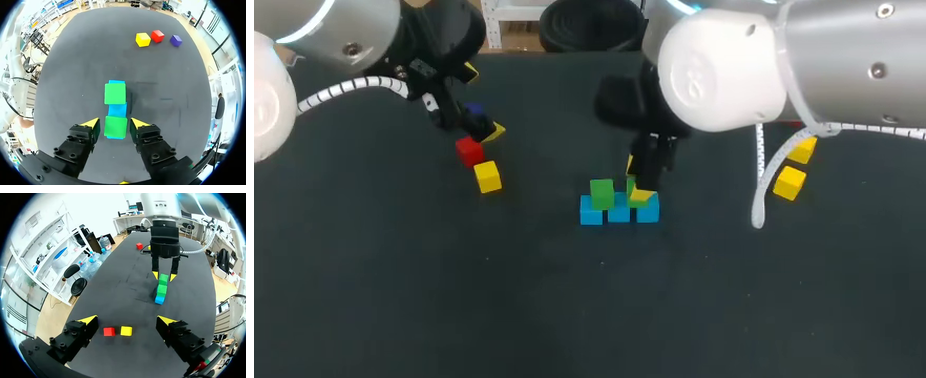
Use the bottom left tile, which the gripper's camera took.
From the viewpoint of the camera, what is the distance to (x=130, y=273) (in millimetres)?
391

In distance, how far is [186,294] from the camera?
0.27 m

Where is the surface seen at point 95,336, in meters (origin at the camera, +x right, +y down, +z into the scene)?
(-0.127, 0.198, 0.264)

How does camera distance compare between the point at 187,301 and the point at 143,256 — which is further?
the point at 143,256

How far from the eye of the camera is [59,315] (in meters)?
1.26

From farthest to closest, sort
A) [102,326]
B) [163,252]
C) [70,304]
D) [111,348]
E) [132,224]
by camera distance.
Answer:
[132,224]
[70,304]
[102,326]
[111,348]
[163,252]

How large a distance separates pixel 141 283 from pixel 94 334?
0.29 meters

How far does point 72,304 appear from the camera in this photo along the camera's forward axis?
4.389 feet

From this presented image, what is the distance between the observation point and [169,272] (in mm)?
343

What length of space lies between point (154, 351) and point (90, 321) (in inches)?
9.61

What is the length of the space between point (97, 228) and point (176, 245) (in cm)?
252.0

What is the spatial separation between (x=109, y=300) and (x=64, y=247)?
178.7cm

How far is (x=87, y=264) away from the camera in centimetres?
117.9

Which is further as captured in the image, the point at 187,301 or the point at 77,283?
the point at 77,283

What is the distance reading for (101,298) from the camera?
352 millimetres

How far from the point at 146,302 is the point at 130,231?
260.4 centimetres

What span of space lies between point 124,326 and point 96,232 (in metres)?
2.48

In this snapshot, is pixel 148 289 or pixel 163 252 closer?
pixel 163 252

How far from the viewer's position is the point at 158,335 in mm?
222

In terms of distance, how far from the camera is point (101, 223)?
1.81 m

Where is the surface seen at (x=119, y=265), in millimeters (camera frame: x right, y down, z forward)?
(-39, -121, 441)

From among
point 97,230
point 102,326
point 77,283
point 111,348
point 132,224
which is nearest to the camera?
point 111,348

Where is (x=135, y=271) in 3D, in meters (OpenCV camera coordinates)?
(0.043, -0.076, 0.390)
